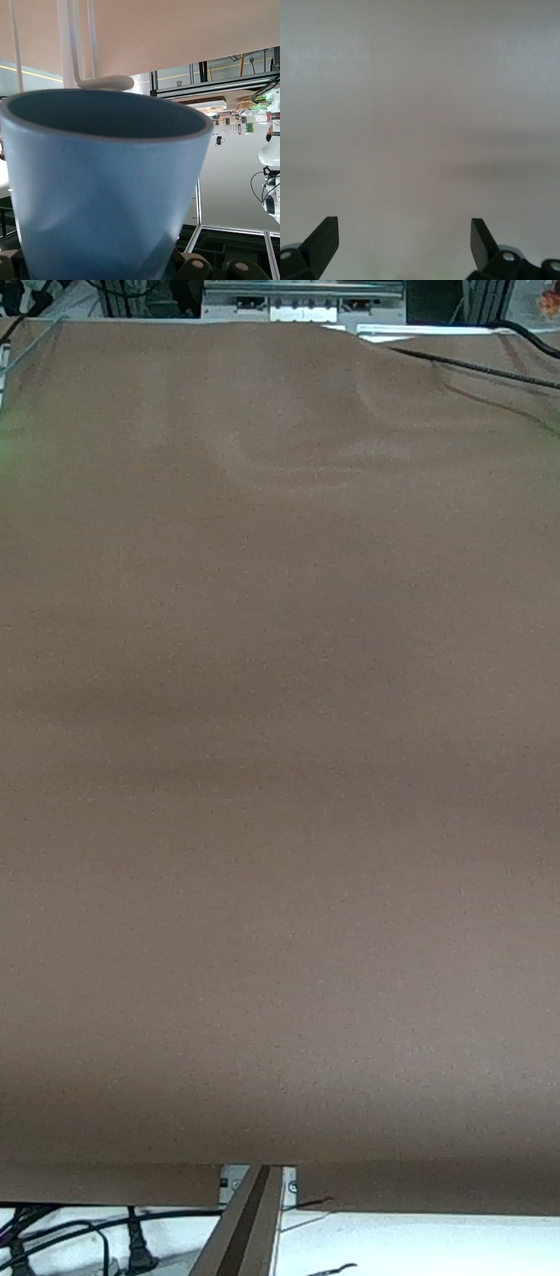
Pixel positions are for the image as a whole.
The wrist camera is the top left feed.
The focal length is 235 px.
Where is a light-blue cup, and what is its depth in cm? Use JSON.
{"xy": [104, 196], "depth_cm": 7.3}
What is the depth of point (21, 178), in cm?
7.9
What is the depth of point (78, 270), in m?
0.08
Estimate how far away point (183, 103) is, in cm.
137.8
